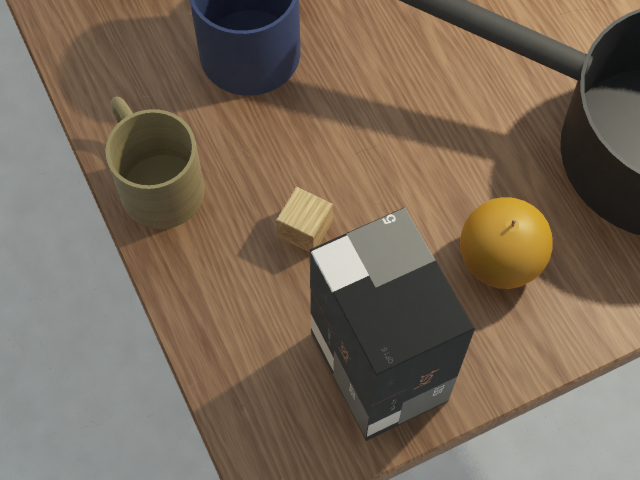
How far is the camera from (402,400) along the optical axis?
821 mm

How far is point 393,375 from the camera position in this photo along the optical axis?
2.456 feet

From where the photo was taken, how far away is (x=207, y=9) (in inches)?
39.54

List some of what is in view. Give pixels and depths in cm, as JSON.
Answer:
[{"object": "box", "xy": [386, 322], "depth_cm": 74.3}]

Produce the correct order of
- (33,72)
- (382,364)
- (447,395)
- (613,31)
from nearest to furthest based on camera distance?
(382,364) → (447,395) → (613,31) → (33,72)

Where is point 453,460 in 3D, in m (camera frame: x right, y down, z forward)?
(0.202, 0.333, 1.743)

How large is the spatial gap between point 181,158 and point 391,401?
30.0 centimetres

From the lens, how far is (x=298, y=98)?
3.303ft

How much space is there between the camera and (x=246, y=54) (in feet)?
3.11

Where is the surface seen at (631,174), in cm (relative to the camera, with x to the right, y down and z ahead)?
(23.7, -5.0, 87.8)

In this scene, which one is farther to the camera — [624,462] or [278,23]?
[624,462]

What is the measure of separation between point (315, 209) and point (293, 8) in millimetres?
164

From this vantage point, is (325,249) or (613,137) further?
(613,137)

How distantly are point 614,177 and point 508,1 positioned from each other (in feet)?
0.76

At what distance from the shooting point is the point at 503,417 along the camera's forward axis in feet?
2.93

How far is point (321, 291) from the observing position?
0.79 m

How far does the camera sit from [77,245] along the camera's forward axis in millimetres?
1887

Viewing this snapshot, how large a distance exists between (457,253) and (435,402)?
135mm
